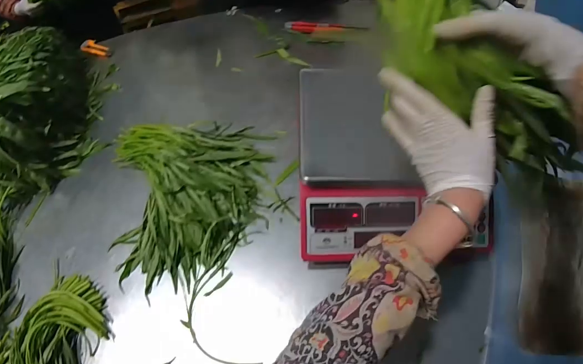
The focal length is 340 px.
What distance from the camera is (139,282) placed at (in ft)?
1.57

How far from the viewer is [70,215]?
552 mm

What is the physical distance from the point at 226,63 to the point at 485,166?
62.3 cm

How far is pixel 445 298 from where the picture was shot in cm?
44.6

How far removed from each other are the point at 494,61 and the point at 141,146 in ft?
1.74

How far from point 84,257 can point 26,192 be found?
25.6 centimetres

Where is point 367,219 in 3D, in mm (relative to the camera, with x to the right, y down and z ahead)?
(105, 52, 459)

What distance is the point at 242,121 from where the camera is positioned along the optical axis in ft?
2.08

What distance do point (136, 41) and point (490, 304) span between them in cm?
101.2

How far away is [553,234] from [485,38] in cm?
45.3

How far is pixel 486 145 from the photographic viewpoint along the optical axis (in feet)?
0.87

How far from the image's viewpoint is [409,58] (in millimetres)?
280

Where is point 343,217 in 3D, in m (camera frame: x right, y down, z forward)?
(0.070, 0.047, 0.457)

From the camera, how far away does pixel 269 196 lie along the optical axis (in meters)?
0.56

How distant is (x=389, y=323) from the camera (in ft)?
0.76

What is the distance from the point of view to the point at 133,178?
1.915ft

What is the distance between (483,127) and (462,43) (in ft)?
0.25

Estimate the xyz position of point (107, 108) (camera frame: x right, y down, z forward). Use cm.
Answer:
(-42.1, -17.8, 68.7)
